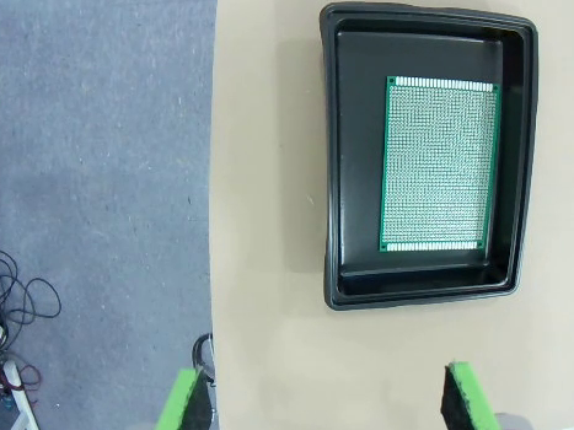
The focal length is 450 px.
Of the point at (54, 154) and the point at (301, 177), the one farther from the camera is the point at (54, 154).
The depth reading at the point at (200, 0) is 103.9 centimeters.
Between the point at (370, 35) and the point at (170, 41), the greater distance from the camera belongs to the point at (170, 41).
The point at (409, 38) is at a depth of 26.0 centimeters.
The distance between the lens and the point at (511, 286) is 28.2 centimeters.
